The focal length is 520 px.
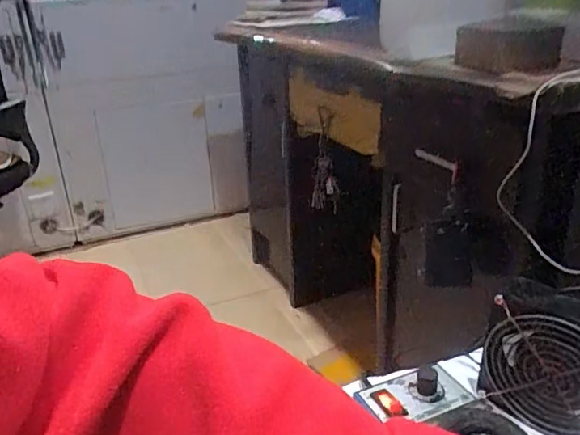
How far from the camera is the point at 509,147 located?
651mm

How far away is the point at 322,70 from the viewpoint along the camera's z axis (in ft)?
3.41

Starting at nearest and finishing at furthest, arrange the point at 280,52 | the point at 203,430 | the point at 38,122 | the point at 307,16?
the point at 203,430 < the point at 280,52 < the point at 307,16 < the point at 38,122

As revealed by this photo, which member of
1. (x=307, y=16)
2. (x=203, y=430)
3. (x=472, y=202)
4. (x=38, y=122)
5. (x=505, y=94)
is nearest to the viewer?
(x=203, y=430)

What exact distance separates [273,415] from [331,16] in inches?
55.03

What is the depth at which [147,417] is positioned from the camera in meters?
0.26

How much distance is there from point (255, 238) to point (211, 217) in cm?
45.1

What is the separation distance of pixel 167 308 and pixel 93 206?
168.6 centimetres

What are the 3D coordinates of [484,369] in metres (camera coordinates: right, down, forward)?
(0.182, 0.143, 0.501)

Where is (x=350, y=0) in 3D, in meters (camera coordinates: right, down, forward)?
(0.168, -0.604, 1.468)

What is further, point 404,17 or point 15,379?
point 404,17

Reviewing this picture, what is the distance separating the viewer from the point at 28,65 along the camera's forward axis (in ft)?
5.15

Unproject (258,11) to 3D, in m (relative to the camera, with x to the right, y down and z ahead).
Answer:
(-0.085, -0.551, 1.400)

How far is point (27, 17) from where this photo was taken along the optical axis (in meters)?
1.53

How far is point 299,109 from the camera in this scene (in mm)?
1280

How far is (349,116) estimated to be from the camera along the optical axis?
110.1cm

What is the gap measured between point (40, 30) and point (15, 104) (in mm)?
465

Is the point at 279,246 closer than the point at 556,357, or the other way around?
the point at 556,357

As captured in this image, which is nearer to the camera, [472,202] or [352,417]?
[352,417]

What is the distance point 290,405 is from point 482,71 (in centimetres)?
50.2

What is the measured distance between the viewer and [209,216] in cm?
215.6

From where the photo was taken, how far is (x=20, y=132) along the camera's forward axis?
50.14 inches

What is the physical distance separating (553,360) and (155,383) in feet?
1.13
